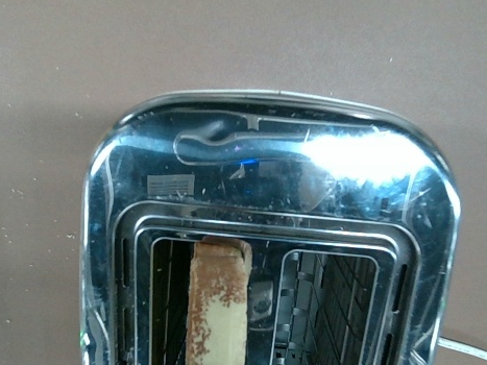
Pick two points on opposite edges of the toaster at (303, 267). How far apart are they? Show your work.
Actual span ≈ 14.5 cm
Endpoints: (81, 245), (447, 282)
Apparent span = √((447 - 81)² + (282 - 245)²) = 368 px
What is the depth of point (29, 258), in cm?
36.0
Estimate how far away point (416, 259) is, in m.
0.153
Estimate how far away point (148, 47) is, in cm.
30.7
